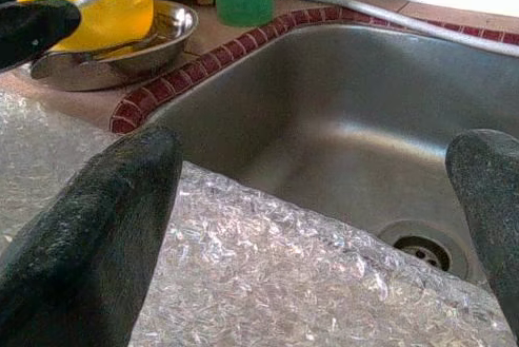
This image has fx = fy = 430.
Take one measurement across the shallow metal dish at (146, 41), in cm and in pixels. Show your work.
True size ≈ 12.2 cm
Endpoints: (54, 87), (197, 17)
Apparent size = sqrt((197 - 54)^2 + (87 - 17)^2) = 159 px
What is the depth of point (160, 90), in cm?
32.4
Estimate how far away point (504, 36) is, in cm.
42.1
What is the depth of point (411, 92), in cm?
47.6
